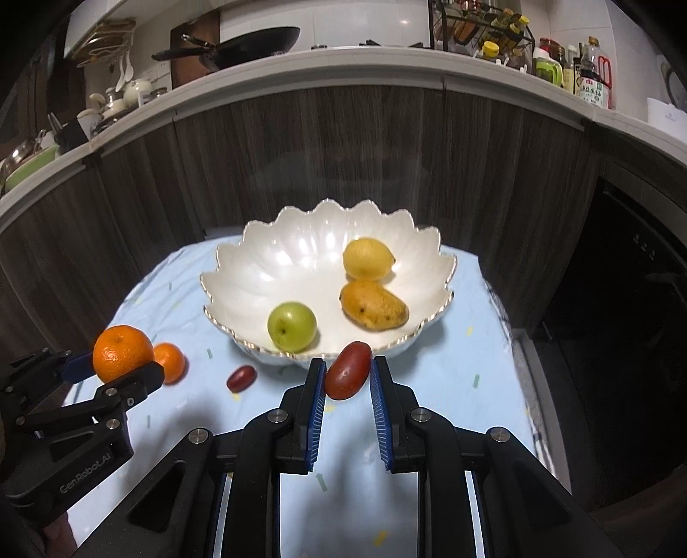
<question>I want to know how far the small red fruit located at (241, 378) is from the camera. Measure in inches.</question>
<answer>The depth is 9.2 inches.</answer>
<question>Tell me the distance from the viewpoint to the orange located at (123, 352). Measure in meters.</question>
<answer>It's roughly 0.114 meters from the lens.</answer>
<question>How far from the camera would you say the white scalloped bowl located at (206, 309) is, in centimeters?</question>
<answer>Looks like 22.3 centimeters.</answer>
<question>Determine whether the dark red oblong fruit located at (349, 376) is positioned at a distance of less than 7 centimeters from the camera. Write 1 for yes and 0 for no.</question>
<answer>0</answer>
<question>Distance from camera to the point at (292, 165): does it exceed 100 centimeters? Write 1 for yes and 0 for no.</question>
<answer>0</answer>
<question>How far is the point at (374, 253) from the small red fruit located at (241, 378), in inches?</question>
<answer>7.9 inches or so.</answer>
